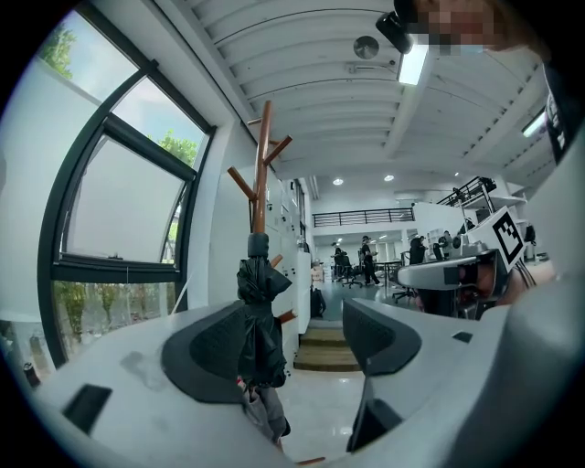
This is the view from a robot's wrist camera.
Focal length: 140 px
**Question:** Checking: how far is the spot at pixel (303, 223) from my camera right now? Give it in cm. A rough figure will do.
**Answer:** 373 cm

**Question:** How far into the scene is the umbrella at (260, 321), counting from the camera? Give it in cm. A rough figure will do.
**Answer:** 20 cm

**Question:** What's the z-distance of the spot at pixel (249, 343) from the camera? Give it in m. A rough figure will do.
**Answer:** 0.16 m

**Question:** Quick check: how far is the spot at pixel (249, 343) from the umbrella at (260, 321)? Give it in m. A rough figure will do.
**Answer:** 0.04 m

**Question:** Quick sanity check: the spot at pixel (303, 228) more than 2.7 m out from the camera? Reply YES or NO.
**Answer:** YES

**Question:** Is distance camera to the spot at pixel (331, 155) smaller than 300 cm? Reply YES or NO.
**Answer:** YES

